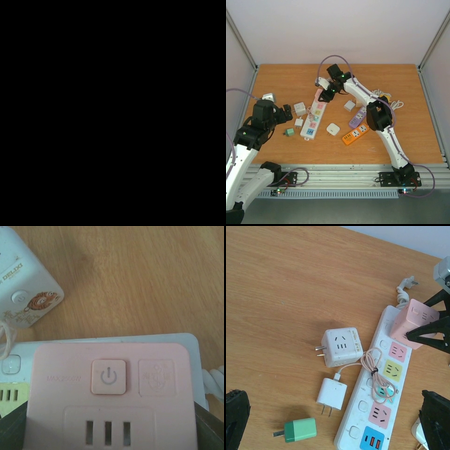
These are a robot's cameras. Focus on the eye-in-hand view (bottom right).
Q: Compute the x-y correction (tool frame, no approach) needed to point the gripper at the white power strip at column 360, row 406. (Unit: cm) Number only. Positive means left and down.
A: -4, 16
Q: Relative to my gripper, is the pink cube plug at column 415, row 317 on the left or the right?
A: right
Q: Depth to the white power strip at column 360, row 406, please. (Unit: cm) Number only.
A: 30
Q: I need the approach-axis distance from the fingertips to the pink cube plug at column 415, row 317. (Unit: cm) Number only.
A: 22
